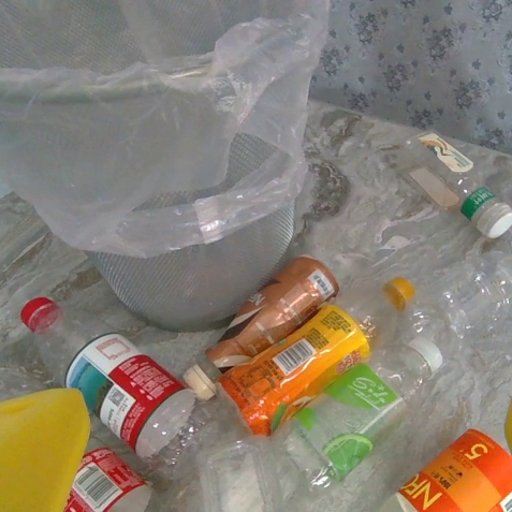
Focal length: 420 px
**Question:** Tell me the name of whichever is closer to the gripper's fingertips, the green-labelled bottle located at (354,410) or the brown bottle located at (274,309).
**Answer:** the green-labelled bottle

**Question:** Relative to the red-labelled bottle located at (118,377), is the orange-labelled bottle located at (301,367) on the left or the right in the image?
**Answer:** right

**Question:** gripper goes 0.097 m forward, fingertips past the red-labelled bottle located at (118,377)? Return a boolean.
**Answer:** false

